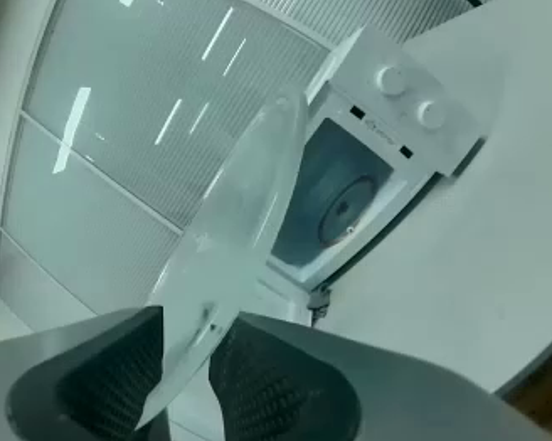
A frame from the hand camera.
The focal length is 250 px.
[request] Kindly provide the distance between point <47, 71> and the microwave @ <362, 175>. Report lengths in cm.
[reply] 152.6 centimeters
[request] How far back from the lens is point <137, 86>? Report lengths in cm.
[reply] 90.8 centimeters
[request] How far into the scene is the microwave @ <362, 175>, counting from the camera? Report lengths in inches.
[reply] 23.2 inches
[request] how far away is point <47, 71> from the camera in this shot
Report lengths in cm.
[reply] 82.3 centimeters
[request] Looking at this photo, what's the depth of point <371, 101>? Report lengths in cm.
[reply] 34.2 centimeters
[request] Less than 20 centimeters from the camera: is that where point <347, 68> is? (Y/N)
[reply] N
